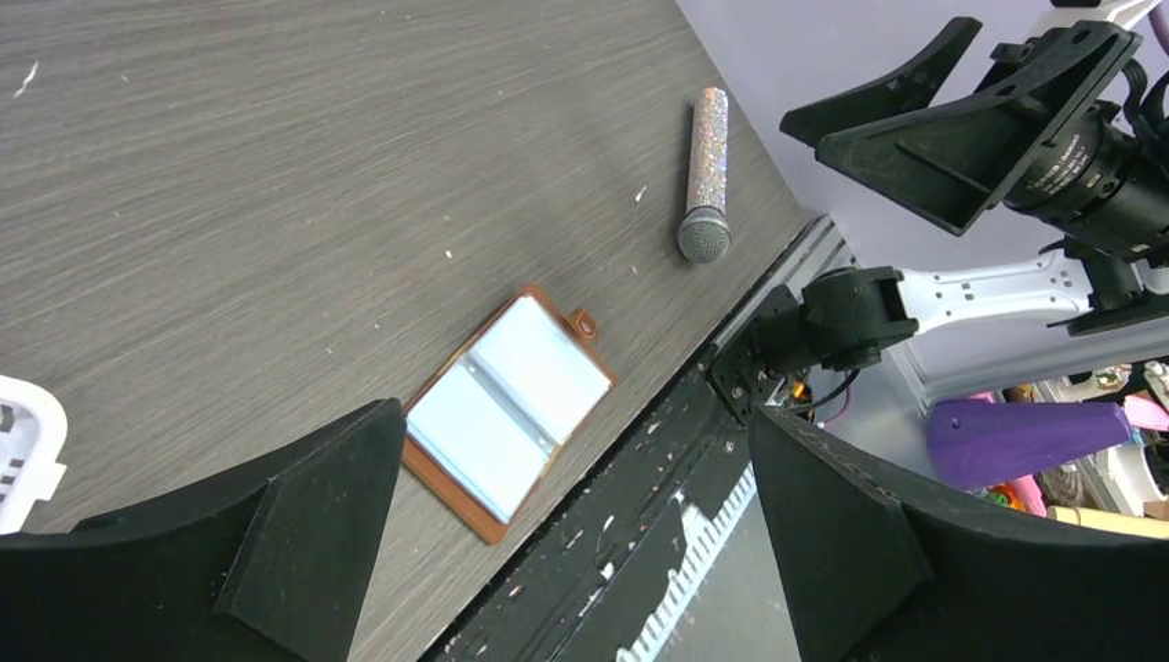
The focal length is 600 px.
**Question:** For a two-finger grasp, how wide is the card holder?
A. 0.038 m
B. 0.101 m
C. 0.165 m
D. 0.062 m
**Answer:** B.

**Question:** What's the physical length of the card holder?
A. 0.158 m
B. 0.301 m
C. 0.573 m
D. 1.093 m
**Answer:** A.

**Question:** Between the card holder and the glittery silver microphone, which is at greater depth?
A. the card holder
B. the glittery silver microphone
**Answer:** B.

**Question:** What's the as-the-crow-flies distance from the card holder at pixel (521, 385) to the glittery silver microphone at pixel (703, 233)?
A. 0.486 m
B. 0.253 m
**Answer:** B.

